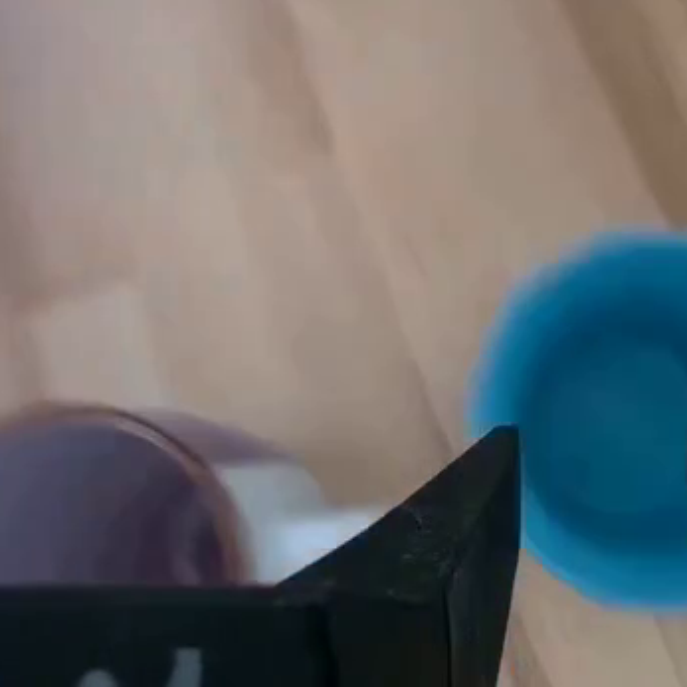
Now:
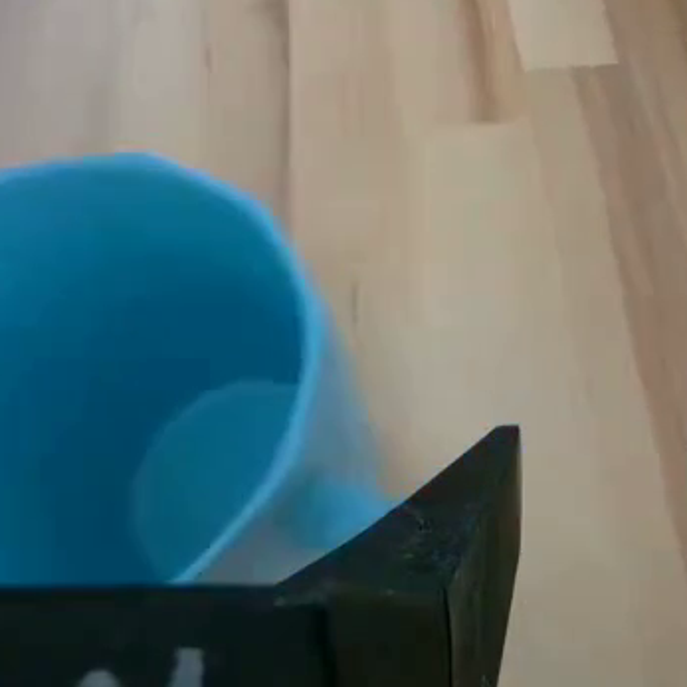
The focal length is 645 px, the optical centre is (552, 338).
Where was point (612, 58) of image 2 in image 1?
out of view
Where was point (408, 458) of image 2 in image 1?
[403, 102]
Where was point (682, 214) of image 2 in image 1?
out of view
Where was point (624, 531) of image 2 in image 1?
[570, 117]
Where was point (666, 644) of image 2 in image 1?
[613, 181]
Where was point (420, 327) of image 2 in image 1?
[386, 9]
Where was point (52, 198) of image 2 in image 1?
out of view
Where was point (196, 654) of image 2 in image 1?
on the gripper
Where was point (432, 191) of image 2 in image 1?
out of view
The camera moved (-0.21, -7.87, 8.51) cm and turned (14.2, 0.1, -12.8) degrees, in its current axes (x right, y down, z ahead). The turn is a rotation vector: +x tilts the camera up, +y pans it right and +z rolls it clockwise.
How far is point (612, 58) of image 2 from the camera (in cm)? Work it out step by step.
Match in image 1: out of view, so can't triangulate
Estimated depth ≈ 27.4 cm
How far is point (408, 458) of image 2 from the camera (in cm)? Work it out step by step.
Match in image 1: (403, 102)
Lens distortion: small
With the camera's turn undone = (403, 102) rotated by (-14.2, -0.1, 12.8) degrees = (446, 245)
Shift in y = 245 - 458 = -213 px
Pixels from centre = 245 - 338 = -93 px
Depth = (focal length · move down - pixels from centre · move ahead) / shift = (645 · (-7.87) - (-93) · 8.51) / (-213) = (-5076.15 - (-791.43)) / (-213) = -4284.72 / (-213) = 20.1 cm
